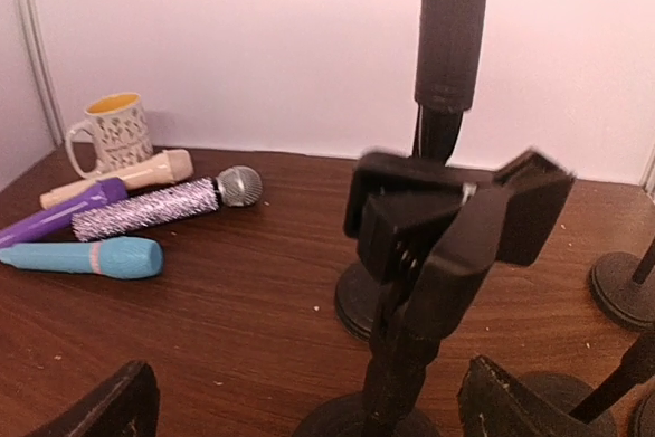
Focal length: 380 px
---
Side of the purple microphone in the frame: left.
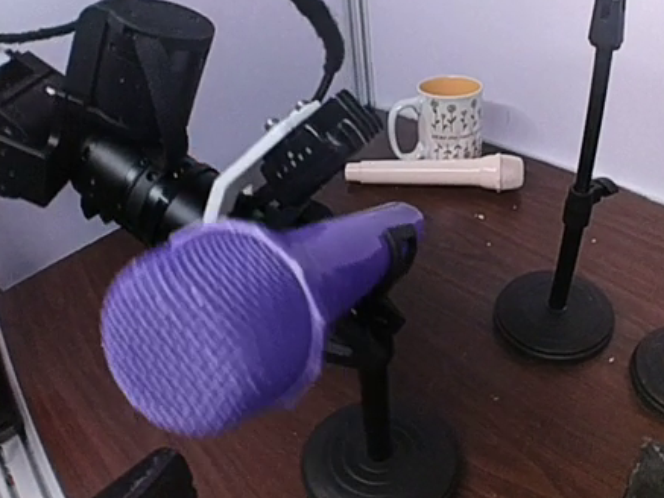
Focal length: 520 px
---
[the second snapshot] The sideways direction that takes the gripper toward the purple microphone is left.
